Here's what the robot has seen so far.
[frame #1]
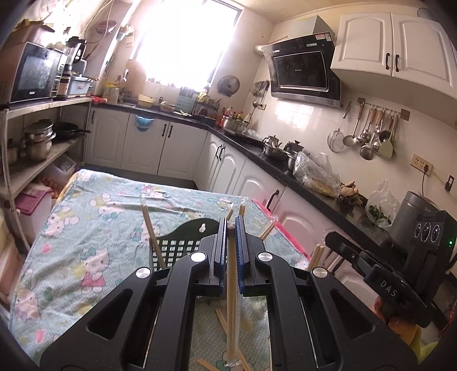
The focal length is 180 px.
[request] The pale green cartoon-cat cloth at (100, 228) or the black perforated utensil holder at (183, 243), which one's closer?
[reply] The black perforated utensil holder.
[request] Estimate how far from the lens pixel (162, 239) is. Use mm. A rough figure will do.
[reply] 259 millimetres.
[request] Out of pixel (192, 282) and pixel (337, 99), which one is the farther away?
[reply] Pixel (337, 99).
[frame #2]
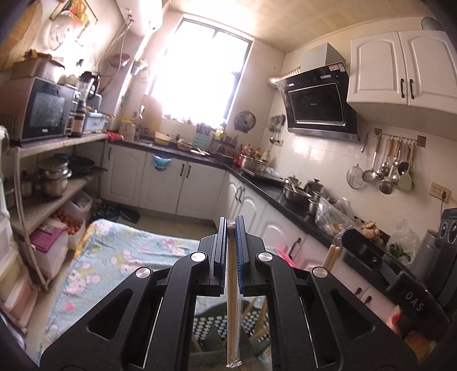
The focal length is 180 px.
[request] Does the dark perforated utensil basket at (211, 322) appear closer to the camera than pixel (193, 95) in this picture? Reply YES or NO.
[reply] YES.
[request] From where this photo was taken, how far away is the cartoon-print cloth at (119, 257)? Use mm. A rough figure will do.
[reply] 420 millimetres.
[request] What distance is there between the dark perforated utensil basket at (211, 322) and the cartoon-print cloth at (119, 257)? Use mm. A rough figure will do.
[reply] 345 millimetres.
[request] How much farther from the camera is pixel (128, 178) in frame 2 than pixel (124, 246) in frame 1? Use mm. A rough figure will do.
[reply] 1201 millimetres.
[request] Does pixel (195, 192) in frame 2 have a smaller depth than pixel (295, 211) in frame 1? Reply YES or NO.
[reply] NO.
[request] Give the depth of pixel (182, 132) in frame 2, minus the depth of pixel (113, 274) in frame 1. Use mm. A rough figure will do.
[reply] 1846 millimetres.
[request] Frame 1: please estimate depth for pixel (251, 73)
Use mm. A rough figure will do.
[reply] 2140 millimetres.
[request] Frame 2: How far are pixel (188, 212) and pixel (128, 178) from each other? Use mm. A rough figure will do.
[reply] 727 millimetres.
